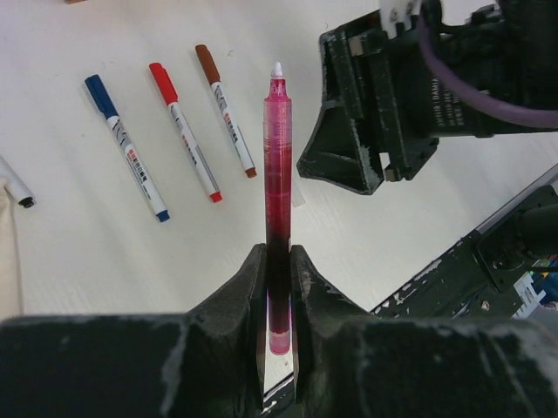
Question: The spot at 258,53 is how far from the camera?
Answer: 36.7 cm.

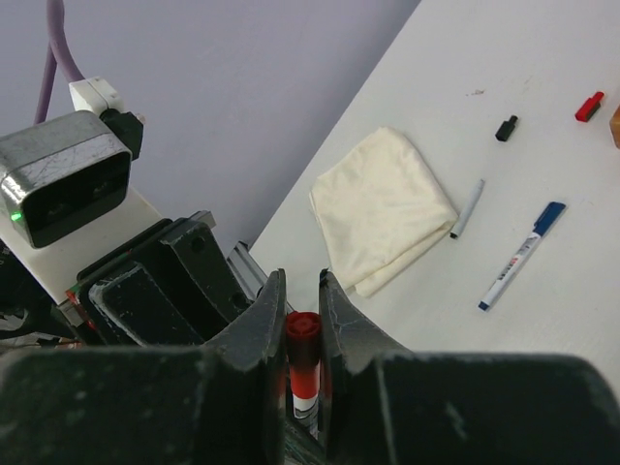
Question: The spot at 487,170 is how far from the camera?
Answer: 48.1 cm.

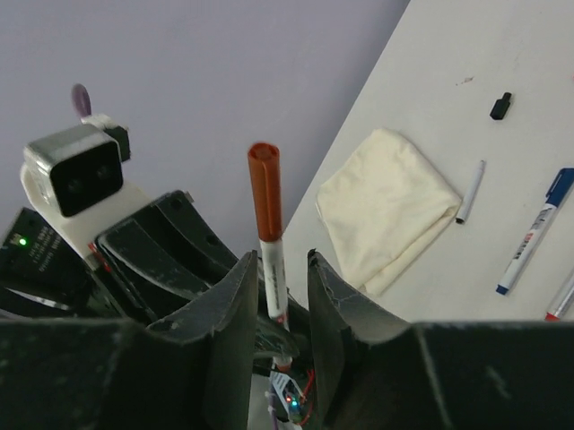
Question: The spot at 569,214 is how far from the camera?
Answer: 32.6 cm.

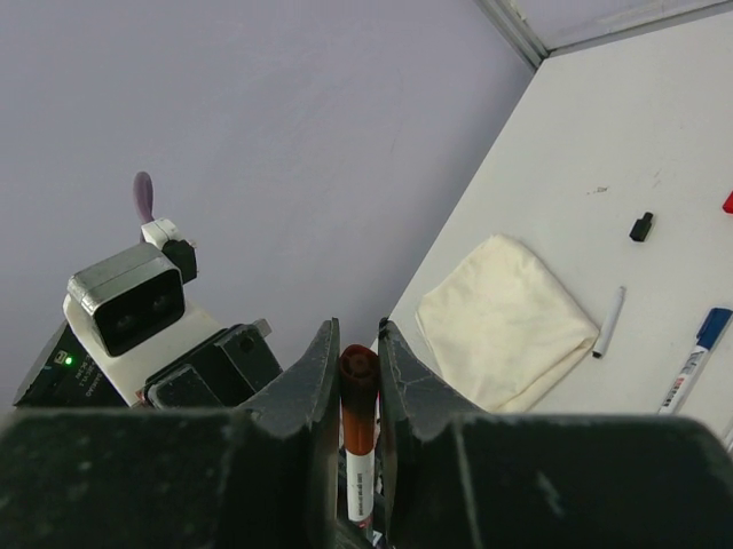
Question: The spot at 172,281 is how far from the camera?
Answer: 20.6 cm.

